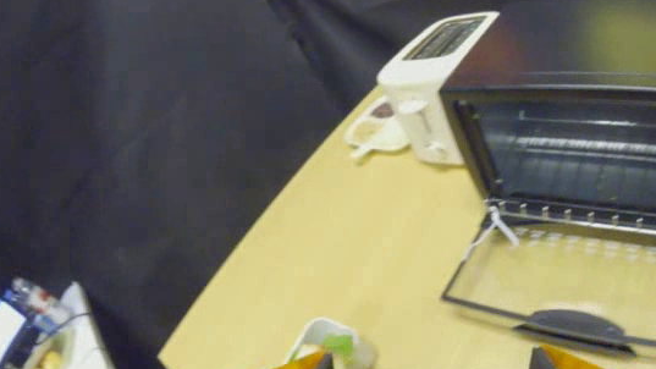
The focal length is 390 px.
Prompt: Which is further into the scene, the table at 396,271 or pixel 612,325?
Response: the table at 396,271

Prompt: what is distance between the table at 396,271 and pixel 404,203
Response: 13.2 centimeters

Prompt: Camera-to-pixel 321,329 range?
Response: 36.0 centimeters

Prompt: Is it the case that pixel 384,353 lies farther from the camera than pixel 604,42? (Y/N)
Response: Y

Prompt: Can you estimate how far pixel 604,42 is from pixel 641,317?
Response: 28.8 centimeters

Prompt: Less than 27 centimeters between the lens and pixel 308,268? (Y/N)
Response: N

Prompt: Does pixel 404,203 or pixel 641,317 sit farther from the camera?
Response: pixel 404,203

